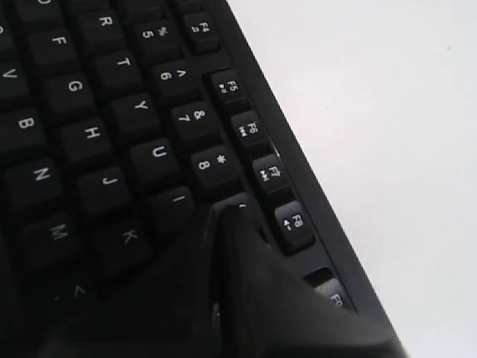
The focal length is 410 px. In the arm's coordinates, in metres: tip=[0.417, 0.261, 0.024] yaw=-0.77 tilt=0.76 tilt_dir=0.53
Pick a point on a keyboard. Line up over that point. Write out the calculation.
Keyboard: at (112, 105)
Where the gripper would land: (205, 260)
Offset right in the picture ≈ -0.035 m
Offset up in the picture ≈ 0.051 m
Picture right, in the arm's axes = (cos(yaw), sin(yaw)) = (cos(-0.77), sin(-0.77)) = (0.718, -0.696)
Picture up, in the arm's axes = (-sin(yaw), cos(yaw)) = (0.696, 0.718)
Move = offset right · picture right + offset up · picture up = -0.035 · (0.718, -0.696) + 0.051 · (0.696, 0.718) = (0.010, 0.061) m
Target = tip + move = (0.417, 0.261) + (0.010, 0.061) = (0.427, 0.322) m
Length of the move = √(0.010² + 0.061²) = 0.062 m
Lined up before moving (within 0.02 m)? 0.062 ≥ 0.02, so no
